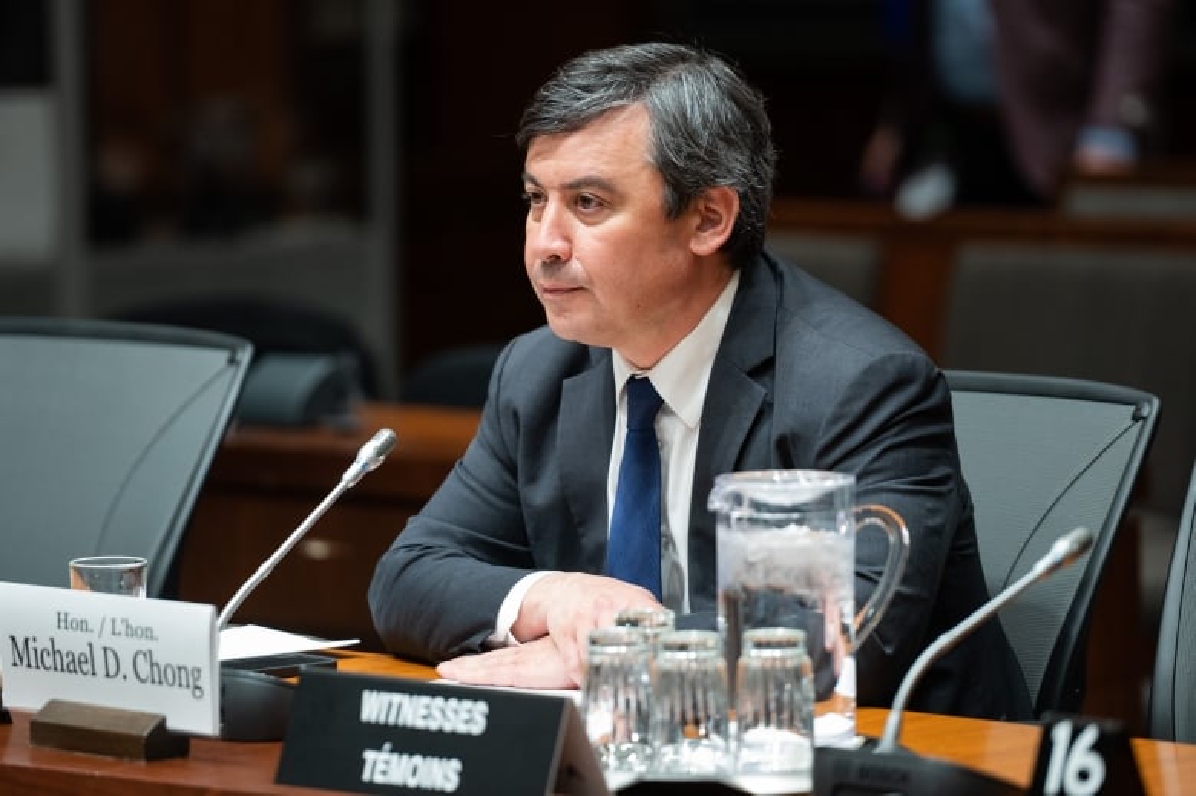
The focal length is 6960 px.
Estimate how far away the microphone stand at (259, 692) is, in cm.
636.8
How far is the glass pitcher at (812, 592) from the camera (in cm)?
625.5
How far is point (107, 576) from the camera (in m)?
6.521
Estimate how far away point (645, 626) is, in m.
6.341
